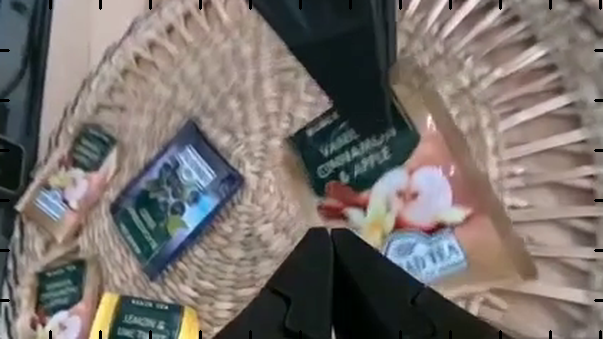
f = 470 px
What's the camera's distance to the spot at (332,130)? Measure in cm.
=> 16.9 cm.
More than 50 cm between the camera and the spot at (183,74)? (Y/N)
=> N.
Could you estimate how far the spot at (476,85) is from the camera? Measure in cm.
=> 22.9 cm.
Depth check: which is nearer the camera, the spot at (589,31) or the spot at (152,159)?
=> The spot at (589,31).
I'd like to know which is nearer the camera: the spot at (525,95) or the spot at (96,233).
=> The spot at (525,95).
